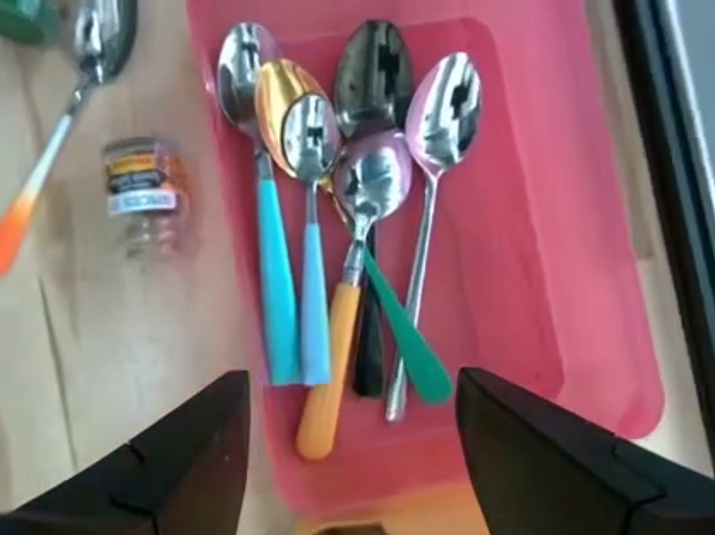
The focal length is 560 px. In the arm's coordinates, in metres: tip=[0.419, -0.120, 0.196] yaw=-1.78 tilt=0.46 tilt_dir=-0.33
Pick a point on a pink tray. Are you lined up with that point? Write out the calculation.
Pink tray: pixel (534, 316)
Spot straight below the gripper: (313, 373)
Offset right in the image ≈ 0.130 m
Offset up in the image ≈ 0.031 m
Image right, in the arm's axes = (cos(yaw), sin(yaw)) = (cos(-1.78), sin(-1.78)) = (-0.208, -0.978)
Image up, in the arm's axes = (-sin(yaw), cos(yaw)) = (0.978, -0.208)
Move = offset right × image right + offset up × image up = 0.130 × (-0.208, -0.978) + 0.031 × (0.978, -0.208) = (0.003, -0.134) m
Target = tip + move = (0.419, -0.120) + (0.003, -0.134) = (0.422, -0.254) m
Length of the move = √(0.003² + (-0.134)²) = 0.134 m
Lined up (within 0.02 m)? 0.134 ≥ 0.02, so no
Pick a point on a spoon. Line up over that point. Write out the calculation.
Spoon: pixel (443, 117)
Spot straight below the gripper: (313, 373)
Offset right in the image ≈ 0.070 m
Offset up in the image ≈ 0.137 m
Image right, in the arm's axes = (cos(yaw), sin(yaw)) = (cos(-1.78), sin(-1.78)) = (-0.208, -0.978)
Image up, in the arm's axes = (-sin(yaw), cos(yaw)) = (0.978, -0.208)
Move = offset right × image right + offset up × image up = 0.070 × (-0.208, -0.978) + 0.137 × (0.978, -0.208) = (0.119, -0.097) m
Target = tip + move = (0.419, -0.120) + (0.119, -0.097) = (0.538, -0.217) m
Length of the move = √(0.119² + (-0.097)²) = 0.154 m
Lined up before moving (within 0.02 m)? 0.154 ≥ 0.02, so no
